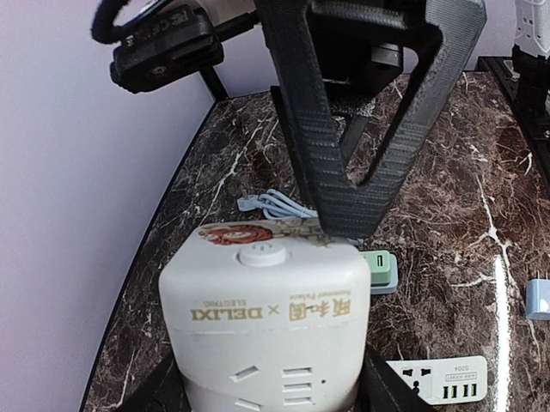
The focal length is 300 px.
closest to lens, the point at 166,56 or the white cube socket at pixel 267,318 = the white cube socket at pixel 267,318
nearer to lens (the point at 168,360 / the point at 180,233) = the point at 168,360
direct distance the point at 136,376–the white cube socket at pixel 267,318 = 17.3 inches
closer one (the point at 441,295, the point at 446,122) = the point at 441,295
